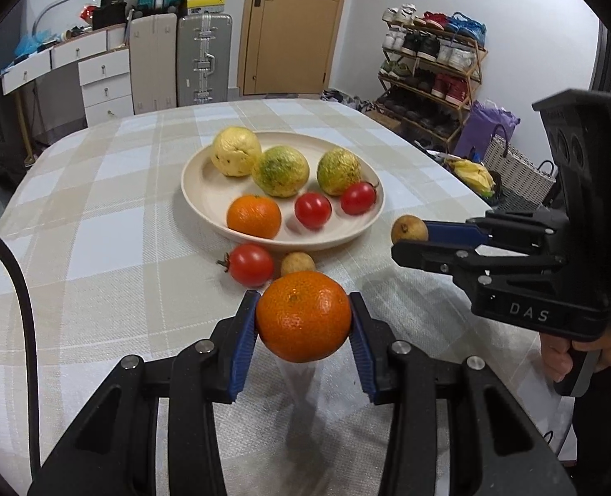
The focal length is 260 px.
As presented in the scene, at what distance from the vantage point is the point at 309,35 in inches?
68.81

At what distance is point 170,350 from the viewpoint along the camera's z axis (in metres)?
0.132

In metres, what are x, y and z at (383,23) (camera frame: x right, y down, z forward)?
(0.660, -1.825, 1.429)

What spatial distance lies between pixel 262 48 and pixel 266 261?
7.547 ft

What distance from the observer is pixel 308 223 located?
0.208m

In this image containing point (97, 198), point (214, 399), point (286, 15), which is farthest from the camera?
point (286, 15)

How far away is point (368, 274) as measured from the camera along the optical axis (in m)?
0.199

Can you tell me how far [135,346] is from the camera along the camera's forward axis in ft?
0.416

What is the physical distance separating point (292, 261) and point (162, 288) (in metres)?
0.094

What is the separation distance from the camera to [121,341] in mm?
126

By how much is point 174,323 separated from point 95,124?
5.811ft

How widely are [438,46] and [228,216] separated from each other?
1.618m

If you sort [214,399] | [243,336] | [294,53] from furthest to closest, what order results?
1. [294,53]
2. [243,336]
3. [214,399]

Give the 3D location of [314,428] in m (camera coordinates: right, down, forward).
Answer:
(0.005, 0.100, 0.116)

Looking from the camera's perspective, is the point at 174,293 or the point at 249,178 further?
the point at 249,178

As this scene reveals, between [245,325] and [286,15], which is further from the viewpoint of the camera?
[286,15]

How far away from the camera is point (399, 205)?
274 millimetres

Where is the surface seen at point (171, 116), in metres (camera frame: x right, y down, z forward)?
(-0.245, -0.235, 0.377)

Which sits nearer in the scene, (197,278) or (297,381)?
(297,381)

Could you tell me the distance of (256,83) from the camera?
6.265ft

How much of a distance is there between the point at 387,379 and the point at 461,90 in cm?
157.6

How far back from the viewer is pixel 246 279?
161 millimetres

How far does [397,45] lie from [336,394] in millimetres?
1781
